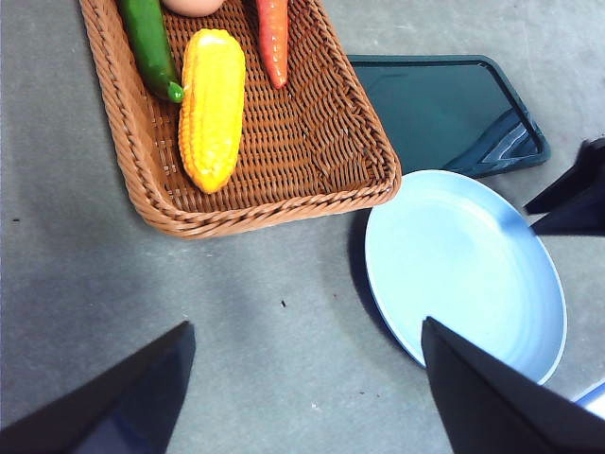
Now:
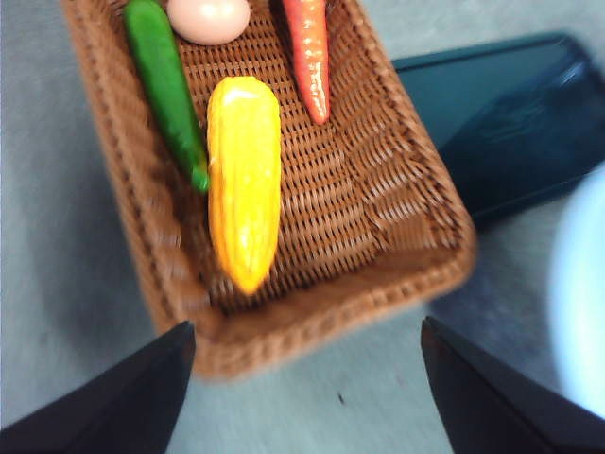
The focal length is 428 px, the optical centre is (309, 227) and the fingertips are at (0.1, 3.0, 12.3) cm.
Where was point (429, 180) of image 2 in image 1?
[366, 128]
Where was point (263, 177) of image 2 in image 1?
[228, 103]
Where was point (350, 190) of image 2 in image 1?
[301, 142]
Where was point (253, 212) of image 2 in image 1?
[218, 126]
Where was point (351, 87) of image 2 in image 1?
[306, 60]
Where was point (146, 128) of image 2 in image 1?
[128, 63]
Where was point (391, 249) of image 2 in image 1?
[333, 188]
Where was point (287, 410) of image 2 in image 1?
[235, 307]
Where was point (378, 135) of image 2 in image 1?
[326, 96]
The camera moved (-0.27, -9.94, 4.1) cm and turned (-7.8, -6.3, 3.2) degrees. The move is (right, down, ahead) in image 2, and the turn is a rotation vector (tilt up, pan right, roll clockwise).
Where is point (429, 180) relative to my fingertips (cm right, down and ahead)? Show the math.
In image 1: (366, 128)
Lens distortion: small
With the camera's turn undone = (366, 128) rotated by (7.8, 6.3, -3.2) degrees = (411, 57)
Shift in y = 57 - 180 = -123 px
Pixels from centre = 57 - 227 = -170 px
Depth = (focal length · move down - pixels from centre · move ahead) / shift = (428 · (-9.94) - (-170) · 4.1) / (-123) = (-4254.32 - (-697)) / (-123) = -3557.32 / (-123) = 28.9 cm
Right of the camera = (x - centre x) · depth / focal length = (429 - 309) · 28.9 / 428 = 8.1 cm
Down from the camera = (y - centre y) · depth / focal length = (180 - 227) · 28.9 / 428 = -3.2 cm
From the fingertips = (right, down, depth) - fingertips = (8.1, -3.2, 28.9) - (0.1, 3.0, 12.3) = (8.0, -6.2, 16.6) cm
Would closing now pinch that exact spot? no
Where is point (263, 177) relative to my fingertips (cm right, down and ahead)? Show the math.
In image 1: (228, 103)
Lens distortion: small
With the camera's turn undone = (228, 103) rotated by (7.8, 6.3, -3.2) degrees = (265, 43)
Shift in y = 43 - 177 = -134 px
Pixels from centre = 43 - 227 = -184 px
Depth = (focal length · move down - pixels from centre · move ahead) / shift = (428 · (-9.94) - (-184) · 4.1) / (-134) = (-4254.32 - (-754.4)) / (-134) = -3499.92 / (-134) = 26.1 cm
Right of the camera = (x - centre x) · depth / focal length = (263 - 309) · 26.1 / 428 = -2.8 cm
Down from the camera = (y - centre y) · depth / focal length = (177 - 227) · 26.1 / 428 = -3.0 cm
From the fingertips = (right, down, depth) - fingertips = (-2.8, -3.0, 26.1) - (0.1, 3.0, 12.3) = (-2.9, -6.0, 13.8) cm
Would closing now pinch that exact spot? no
